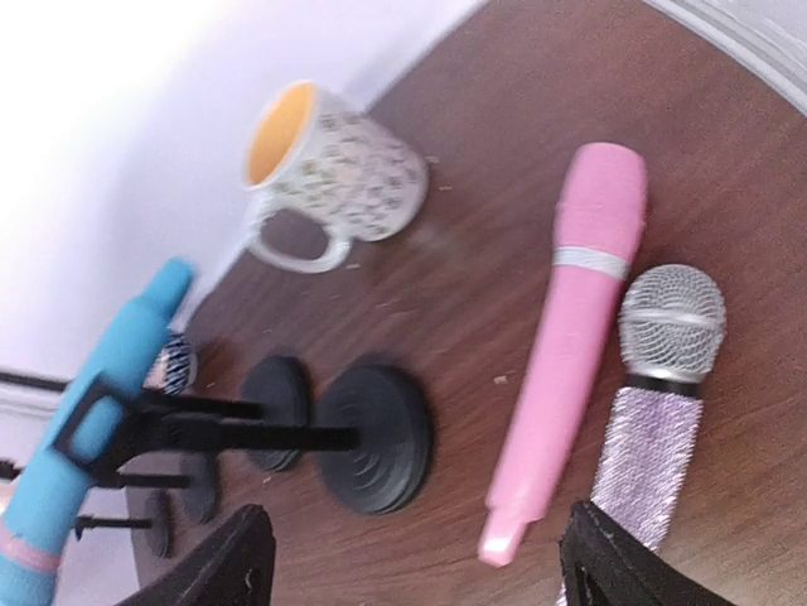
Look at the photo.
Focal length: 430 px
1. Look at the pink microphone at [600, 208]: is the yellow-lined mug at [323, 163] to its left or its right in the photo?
left
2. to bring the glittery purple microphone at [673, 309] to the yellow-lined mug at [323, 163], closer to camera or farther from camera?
farther
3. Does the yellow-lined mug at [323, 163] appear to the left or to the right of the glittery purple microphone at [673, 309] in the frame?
left
